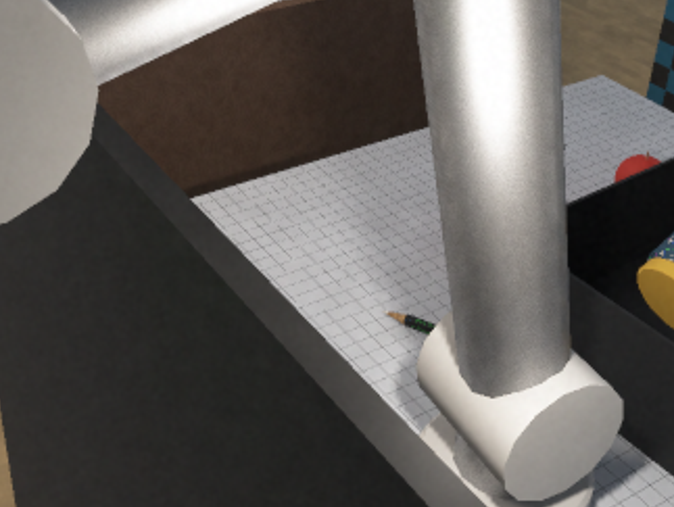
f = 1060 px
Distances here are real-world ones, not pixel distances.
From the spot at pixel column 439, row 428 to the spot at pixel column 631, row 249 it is 0.367 meters.
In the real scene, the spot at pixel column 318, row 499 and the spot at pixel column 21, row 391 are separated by 0.645 meters, point to point.
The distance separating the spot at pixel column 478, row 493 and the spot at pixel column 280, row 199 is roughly 0.491 meters.
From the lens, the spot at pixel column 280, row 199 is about 1.221 meters away.
